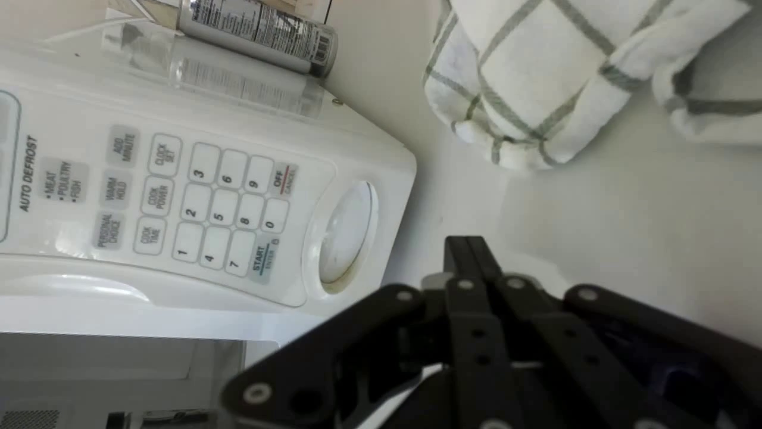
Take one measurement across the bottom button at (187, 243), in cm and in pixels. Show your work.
Real size ≈ 1.9 cm
Endpoints: (183, 261), (192, 223)
Size in the image = sqrt((192 - 183)^2 + (261 - 223)^2) = 39 px
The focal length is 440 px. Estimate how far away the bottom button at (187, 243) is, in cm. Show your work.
Distance = focal length * real size / size in the image = 440 * 1.9 / 39 = 21.4 cm
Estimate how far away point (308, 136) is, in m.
0.219
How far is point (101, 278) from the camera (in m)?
0.198
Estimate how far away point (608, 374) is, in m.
0.082
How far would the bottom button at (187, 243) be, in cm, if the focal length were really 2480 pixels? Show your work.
Distance = focal length * real size / size in the image = 2480 * 1.9 / 39 = 120.8 cm
